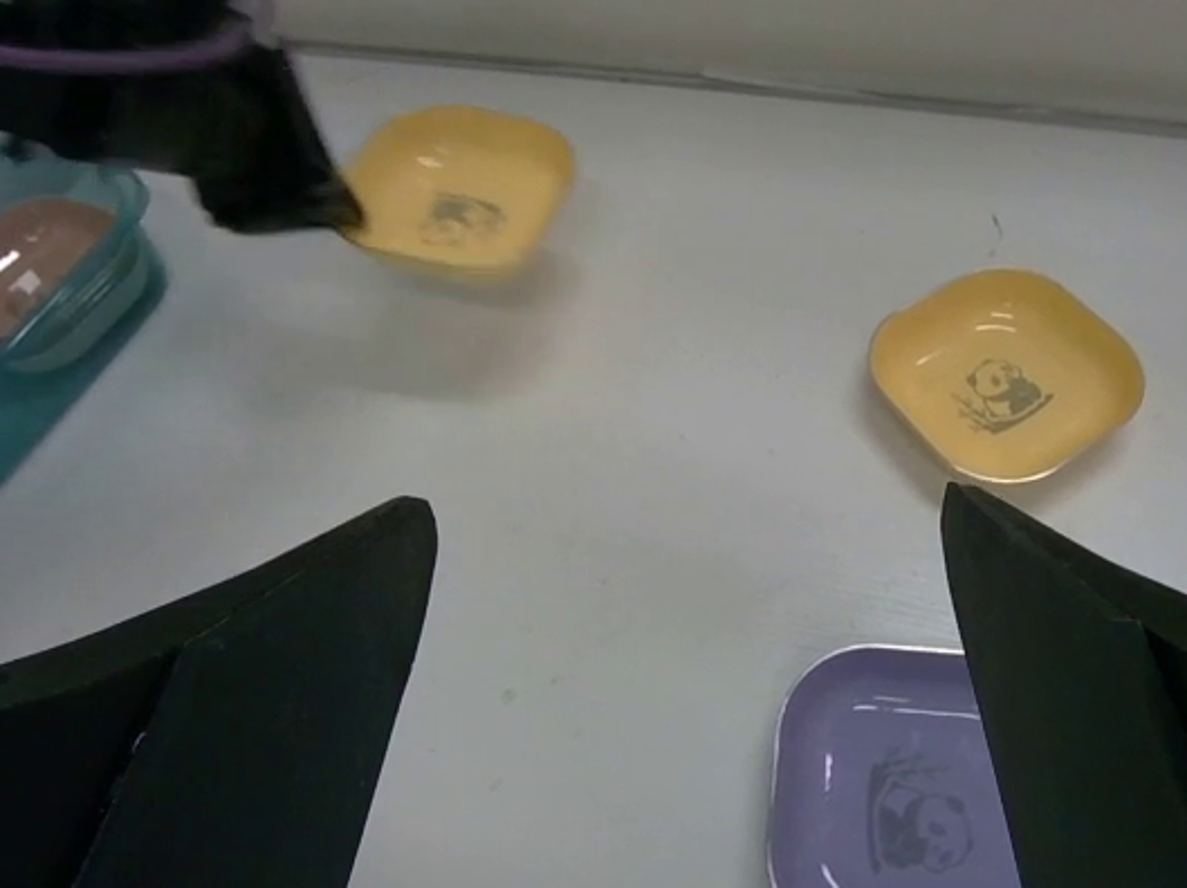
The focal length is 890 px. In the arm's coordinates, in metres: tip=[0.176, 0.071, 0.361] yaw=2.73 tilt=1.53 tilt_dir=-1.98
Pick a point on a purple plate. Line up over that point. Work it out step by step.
Purple plate: at (885, 821)
Spot straight below the gripper: (802, 866)
Error right in the image ≈ 0.040 m
Error up in the image ≈ 0.020 m
Image right, in the arm's axes = (cos(yaw), sin(yaw)) = (cos(2.73), sin(2.73)) = (-0.916, 0.400)
Image up, in the arm's axes = (-sin(yaw), cos(yaw)) = (-0.400, -0.916)
Move = error right · image right + error up · image up = 0.040 · (-0.916, 0.400) + 0.020 · (-0.400, -0.916) = (-0.045, -0.002) m
New position = tip + move = (0.176, 0.071) + (-0.045, -0.002) = (0.131, 0.069) m
Distance to move = √((-0.045)² + (-0.002)²) = 0.045 m
Lined up before the move (within 0.02 m)? 0.045 ≥ 0.02, so no
